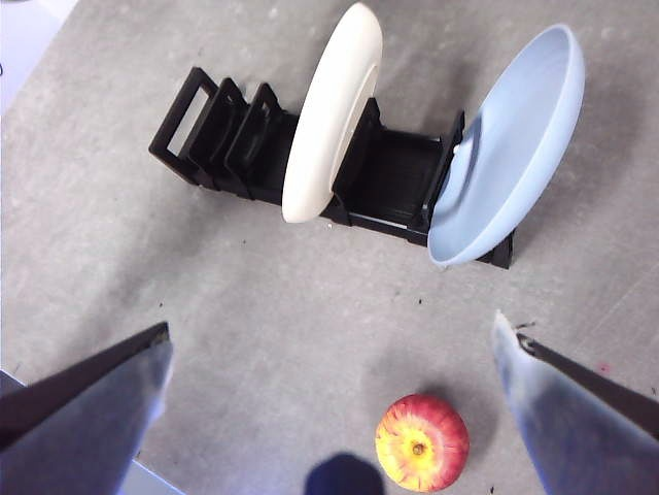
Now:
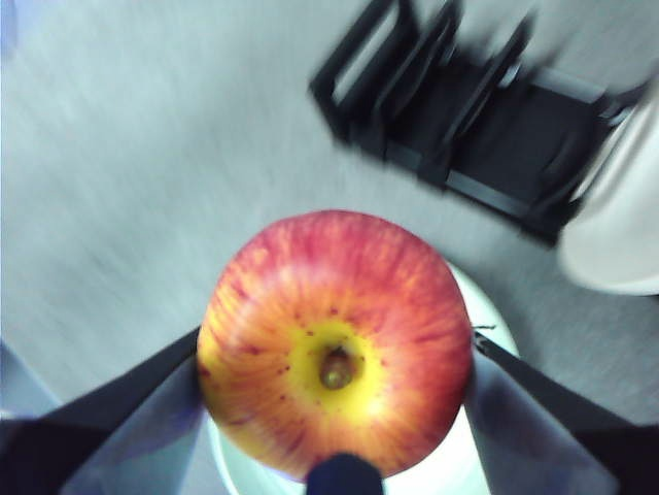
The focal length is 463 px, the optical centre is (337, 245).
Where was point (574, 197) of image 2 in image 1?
hidden
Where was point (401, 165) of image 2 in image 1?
[228, 190]
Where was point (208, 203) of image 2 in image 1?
[116, 243]
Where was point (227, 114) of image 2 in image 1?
[122, 183]
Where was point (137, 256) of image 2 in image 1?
[74, 287]
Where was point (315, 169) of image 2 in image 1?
[180, 205]
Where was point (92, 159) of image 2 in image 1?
[38, 233]
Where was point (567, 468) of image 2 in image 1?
on the gripper
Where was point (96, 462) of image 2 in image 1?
on the gripper
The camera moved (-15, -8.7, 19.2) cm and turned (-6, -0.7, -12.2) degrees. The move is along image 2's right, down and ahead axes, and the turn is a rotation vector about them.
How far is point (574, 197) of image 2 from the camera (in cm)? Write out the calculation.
In image 1: hidden, so can't triangulate
Depth ≈ 28.4 cm
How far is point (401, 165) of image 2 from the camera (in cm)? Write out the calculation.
In image 1: (228, 190)
Lens distortion: small
Without the rotation = (228, 190) rotated by (6, 0.7, 12.2) degrees = (251, 119)
Disparity in x = 251 - 401 = -150 px
Pixels from centre = 251 - 337 = -86 px
Depth = (focal length · move right - pixels from centre · move ahead) / disparity = (463 · (-15) - (-86) · 19.2) / (-150) = (-6945 - (-1651.2)) / (-150) = -5293.8 / (-150) = 35.3 cm
